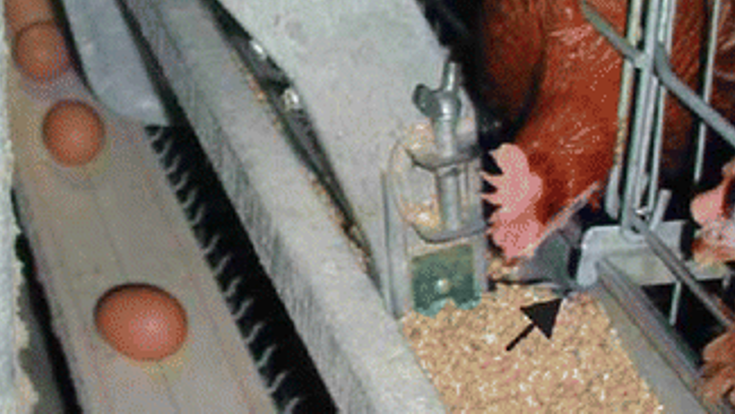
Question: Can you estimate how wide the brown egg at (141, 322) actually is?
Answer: 0.05 meters.

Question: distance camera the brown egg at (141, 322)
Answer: 1.39 meters.

